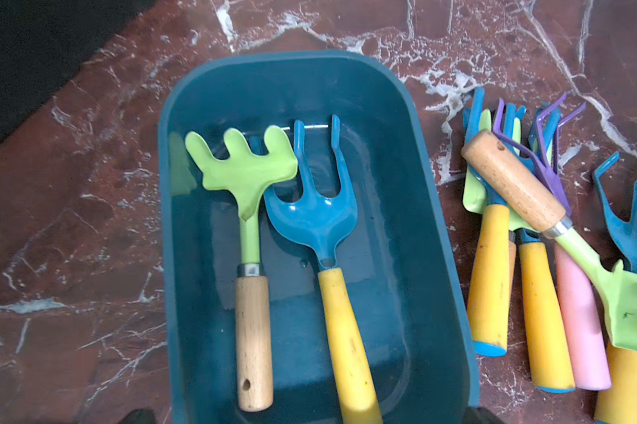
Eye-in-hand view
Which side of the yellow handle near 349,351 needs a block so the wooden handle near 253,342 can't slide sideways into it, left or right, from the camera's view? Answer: left
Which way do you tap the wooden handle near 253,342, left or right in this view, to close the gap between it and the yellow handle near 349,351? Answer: right
